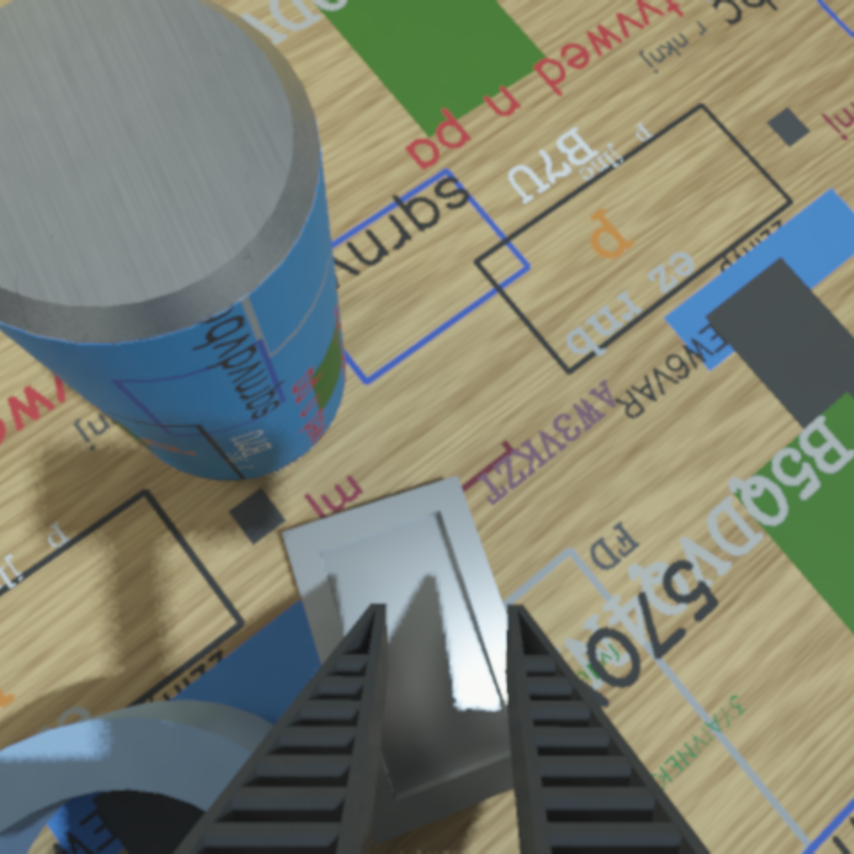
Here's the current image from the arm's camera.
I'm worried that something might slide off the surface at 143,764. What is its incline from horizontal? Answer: approx. 0°
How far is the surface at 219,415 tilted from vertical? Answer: approx. 0°
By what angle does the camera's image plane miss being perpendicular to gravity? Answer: approx. 15°
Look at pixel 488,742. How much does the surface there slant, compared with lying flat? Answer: approx. 0°
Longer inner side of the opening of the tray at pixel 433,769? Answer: approx. 3 inches
